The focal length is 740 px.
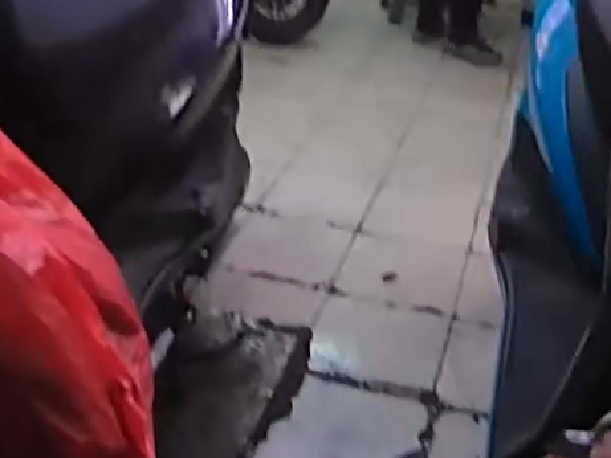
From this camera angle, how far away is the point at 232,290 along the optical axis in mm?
1692

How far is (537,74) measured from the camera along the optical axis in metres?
1.20

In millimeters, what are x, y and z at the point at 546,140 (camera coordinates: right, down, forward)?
(358, -127, 1112)

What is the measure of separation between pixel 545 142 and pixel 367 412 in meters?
0.61

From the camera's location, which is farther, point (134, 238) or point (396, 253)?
point (396, 253)

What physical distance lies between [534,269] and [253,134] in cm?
150.3

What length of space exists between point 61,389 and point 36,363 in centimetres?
3.0

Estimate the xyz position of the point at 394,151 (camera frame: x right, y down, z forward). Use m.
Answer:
(0.278, -0.232, 2.330)

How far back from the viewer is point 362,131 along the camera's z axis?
2.48 metres

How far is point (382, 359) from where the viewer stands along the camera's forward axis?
152.7 cm

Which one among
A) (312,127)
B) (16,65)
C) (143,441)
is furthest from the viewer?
(312,127)

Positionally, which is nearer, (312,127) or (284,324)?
(284,324)

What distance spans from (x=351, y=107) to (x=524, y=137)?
1.47m

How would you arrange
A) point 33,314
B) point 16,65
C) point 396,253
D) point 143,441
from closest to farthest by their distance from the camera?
point 33,314 → point 143,441 → point 16,65 → point 396,253

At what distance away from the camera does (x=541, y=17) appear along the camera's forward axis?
1370 mm

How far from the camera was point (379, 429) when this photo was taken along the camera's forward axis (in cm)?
136.2

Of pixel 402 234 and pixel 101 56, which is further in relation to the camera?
pixel 402 234

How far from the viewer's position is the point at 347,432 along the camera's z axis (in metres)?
1.35

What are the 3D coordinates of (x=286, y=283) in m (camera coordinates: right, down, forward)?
(-0.043, 0.135, 1.753)

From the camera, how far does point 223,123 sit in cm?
124.9

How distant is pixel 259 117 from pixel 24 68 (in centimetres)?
162.3

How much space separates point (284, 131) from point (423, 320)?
3.382 ft

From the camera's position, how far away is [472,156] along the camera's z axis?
224.0cm
